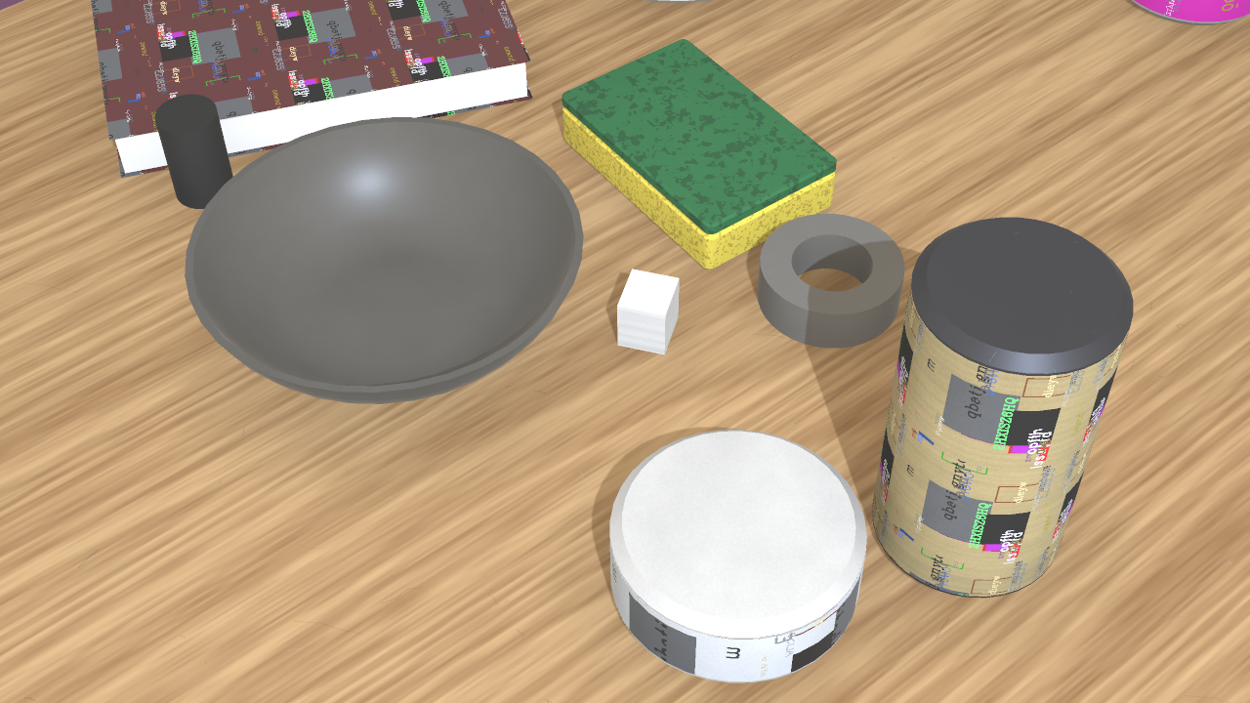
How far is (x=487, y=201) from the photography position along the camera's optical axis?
2.201 ft

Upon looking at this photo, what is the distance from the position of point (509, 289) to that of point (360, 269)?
0.063m

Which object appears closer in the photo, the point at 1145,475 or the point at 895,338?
the point at 1145,475

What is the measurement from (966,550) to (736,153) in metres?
0.214

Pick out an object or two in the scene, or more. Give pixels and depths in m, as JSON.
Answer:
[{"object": "can", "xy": [736, 555], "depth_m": 0.530}]

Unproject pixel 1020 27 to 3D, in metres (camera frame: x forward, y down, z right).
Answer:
(0.778, -0.154, 0.188)

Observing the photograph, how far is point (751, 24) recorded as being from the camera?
78.1 centimetres

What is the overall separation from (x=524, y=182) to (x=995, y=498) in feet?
0.797

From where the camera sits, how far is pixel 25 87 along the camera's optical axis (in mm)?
752

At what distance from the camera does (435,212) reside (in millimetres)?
677

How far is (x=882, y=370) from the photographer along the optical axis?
2.069 feet

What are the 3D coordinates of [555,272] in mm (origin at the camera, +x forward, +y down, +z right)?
(634, -30, -27)

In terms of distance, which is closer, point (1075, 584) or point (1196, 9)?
point (1075, 584)

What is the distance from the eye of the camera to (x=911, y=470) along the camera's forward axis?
20.76 inches

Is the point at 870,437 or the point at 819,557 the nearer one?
the point at 819,557

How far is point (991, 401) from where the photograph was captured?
48.3 cm

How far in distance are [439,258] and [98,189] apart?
158 mm

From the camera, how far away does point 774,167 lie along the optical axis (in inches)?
26.43
